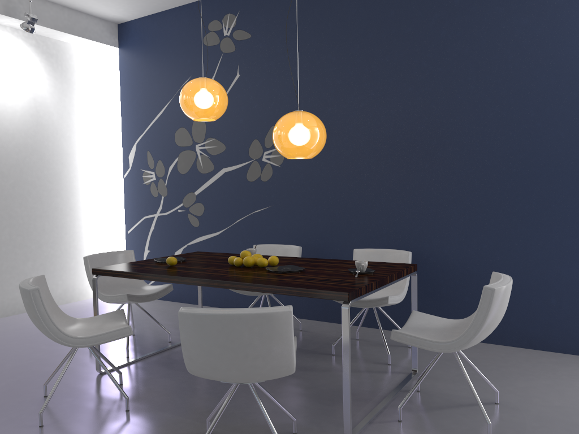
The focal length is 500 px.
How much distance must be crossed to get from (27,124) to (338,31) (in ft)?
12.0

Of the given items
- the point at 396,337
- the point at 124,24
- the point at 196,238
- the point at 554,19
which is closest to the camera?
the point at 396,337

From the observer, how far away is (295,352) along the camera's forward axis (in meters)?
2.54

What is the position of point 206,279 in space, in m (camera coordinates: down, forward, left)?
(0.38, 3.06, 0.51)

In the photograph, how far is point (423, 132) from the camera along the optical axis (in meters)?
4.41

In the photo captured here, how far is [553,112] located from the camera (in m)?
3.86

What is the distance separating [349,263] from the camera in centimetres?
360

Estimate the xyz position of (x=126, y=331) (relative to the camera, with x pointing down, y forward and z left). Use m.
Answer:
(0.69, 3.00, 0.97)

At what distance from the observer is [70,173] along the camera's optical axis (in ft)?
20.3

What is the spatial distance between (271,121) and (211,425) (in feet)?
11.5

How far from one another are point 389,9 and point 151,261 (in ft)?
9.93

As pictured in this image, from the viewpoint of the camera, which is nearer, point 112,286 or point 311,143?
point 311,143

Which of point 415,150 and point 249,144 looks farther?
point 249,144

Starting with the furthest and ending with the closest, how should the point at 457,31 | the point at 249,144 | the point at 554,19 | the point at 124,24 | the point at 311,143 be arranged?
the point at 124,24 > the point at 249,144 > the point at 457,31 > the point at 554,19 > the point at 311,143

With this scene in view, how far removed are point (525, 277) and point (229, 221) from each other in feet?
9.98

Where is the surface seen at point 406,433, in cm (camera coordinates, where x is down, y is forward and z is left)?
(116, 268, -62)

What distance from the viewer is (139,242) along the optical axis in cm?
640

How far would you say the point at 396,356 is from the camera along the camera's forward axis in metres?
3.94

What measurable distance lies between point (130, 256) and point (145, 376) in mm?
1354

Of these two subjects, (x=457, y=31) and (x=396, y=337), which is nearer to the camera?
(x=396, y=337)

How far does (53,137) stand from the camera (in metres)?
5.99

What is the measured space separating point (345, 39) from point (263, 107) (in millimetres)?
1103

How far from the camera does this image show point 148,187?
20.5ft
